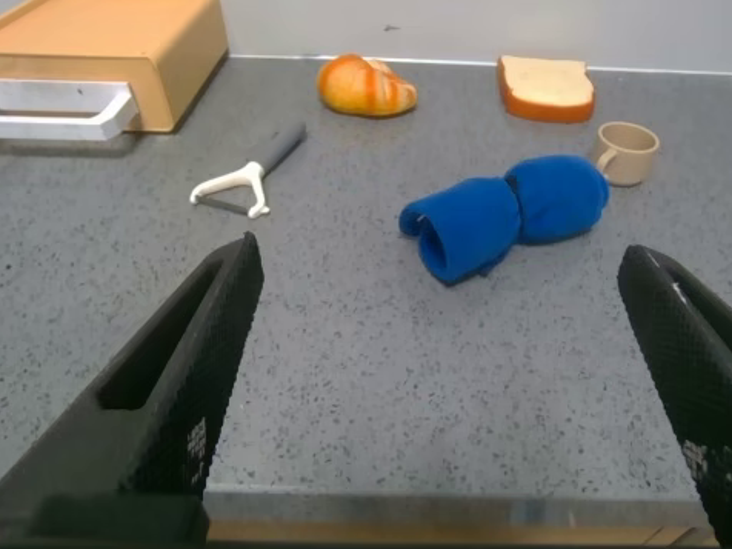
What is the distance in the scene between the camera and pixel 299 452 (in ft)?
0.893

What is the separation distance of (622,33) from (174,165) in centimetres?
55.2

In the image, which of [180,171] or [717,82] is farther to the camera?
[717,82]

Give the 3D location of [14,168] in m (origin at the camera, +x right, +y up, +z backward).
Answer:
(-0.321, 0.097, -0.479)

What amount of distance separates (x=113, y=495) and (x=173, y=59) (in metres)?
0.520

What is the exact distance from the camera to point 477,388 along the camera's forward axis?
0.297 m

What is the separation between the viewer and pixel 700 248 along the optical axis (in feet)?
1.251

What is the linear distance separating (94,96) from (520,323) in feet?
1.440

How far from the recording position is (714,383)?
81 mm

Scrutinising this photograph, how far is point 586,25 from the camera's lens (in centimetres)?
60.2

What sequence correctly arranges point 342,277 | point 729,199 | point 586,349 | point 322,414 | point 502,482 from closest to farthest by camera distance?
point 502,482 → point 322,414 → point 586,349 → point 342,277 → point 729,199

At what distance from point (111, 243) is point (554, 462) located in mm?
352

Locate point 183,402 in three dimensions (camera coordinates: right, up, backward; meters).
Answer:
(-0.029, -0.021, -0.083)

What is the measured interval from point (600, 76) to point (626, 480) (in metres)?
0.540

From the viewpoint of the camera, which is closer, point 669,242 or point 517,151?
point 669,242

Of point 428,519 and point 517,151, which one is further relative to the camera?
point 517,151

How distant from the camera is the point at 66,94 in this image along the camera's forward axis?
0.487 metres

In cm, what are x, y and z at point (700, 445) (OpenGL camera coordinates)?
(6.0, -3.1, -8.5)

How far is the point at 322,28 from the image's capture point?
633 mm

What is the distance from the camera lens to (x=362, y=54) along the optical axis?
650mm

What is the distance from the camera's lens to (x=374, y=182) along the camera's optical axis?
45.4 centimetres

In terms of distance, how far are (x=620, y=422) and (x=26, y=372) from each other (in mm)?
356

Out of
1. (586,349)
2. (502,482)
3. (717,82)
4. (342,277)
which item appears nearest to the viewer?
(502,482)
